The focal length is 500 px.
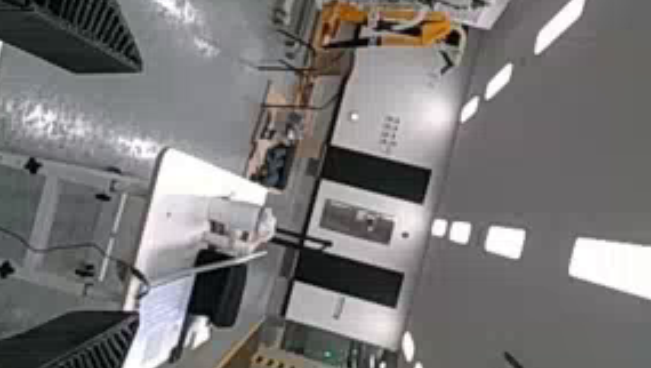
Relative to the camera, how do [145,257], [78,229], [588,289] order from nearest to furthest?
[145,257] < [78,229] < [588,289]

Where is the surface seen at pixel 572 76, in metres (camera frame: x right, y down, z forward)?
(2.254, -0.983, 4.572)

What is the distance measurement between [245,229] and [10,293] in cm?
100.8

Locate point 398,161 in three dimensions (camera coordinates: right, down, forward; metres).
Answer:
(1.249, -0.390, 8.554)

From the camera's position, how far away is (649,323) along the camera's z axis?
8.117ft

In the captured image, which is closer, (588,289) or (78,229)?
(78,229)

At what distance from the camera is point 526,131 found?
5.410 metres

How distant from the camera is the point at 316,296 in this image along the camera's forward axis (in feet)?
27.794

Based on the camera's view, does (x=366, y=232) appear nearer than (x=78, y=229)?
No

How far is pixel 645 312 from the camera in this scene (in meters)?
2.542

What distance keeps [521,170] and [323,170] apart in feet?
12.931

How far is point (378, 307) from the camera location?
8490mm

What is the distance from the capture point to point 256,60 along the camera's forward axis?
413.1 cm

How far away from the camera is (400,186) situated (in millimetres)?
8526

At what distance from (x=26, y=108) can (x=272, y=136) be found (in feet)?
11.066

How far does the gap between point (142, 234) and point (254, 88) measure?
325.1 centimetres

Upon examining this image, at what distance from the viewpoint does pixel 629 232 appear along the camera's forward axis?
2.911m

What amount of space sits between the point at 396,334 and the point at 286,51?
5505 millimetres

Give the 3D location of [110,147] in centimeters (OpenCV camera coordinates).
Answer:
(-100.4, -17.1, 228.6)

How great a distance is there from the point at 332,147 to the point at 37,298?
6818mm

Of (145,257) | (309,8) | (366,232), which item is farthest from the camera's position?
(366,232)

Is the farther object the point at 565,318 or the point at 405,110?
the point at 405,110

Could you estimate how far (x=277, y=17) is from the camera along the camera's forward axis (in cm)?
416.5
